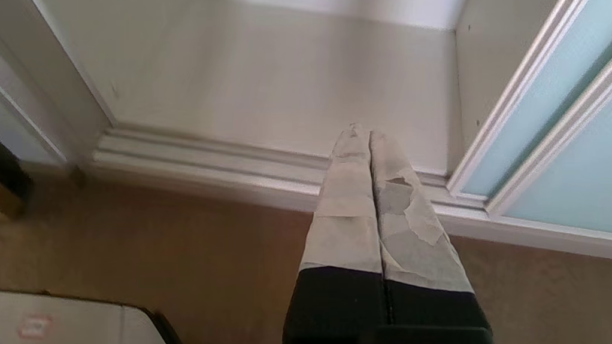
viewer distance to the spot at [291, 252]: 78.1 cm.
viewer distance to the spot at [104, 94]: 80.1 cm.
viewer distance to the spot at [136, 81]: 89.9 cm.
